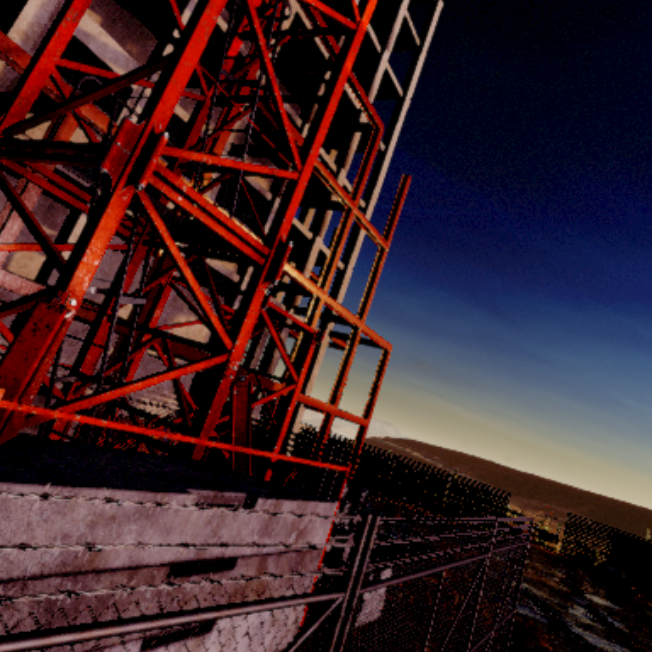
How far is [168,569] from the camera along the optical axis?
14.4 ft

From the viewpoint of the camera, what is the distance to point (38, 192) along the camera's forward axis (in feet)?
37.4

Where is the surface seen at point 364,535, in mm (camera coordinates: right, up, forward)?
(224, -1133, 3133)

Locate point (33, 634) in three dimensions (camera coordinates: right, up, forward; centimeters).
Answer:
(-80, -84, 167)

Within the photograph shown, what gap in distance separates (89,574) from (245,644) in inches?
95.1

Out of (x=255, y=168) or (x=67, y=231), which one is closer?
(x=255, y=168)

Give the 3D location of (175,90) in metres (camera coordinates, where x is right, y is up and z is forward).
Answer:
(-1.42, 2.27, 5.07)

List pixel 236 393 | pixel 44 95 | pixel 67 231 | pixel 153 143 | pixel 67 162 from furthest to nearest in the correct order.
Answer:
pixel 67 231
pixel 44 95
pixel 236 393
pixel 67 162
pixel 153 143

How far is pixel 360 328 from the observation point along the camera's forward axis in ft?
82.5

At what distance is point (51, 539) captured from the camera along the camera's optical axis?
343 cm

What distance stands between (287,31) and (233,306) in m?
16.0

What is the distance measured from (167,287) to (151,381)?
19.6 ft

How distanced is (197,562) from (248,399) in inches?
85.7

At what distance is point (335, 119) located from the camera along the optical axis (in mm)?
30677

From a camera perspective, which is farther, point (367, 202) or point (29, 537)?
point (367, 202)

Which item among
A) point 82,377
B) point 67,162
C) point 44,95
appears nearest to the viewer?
point 67,162

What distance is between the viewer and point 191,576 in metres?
4.62

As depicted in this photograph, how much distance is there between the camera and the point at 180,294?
36.5 feet

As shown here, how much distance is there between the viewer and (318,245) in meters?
27.8

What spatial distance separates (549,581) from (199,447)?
22077 millimetres

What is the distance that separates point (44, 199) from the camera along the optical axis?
19.8 meters

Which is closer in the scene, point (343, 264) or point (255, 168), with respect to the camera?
point (255, 168)

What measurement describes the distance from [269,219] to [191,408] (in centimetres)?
1221
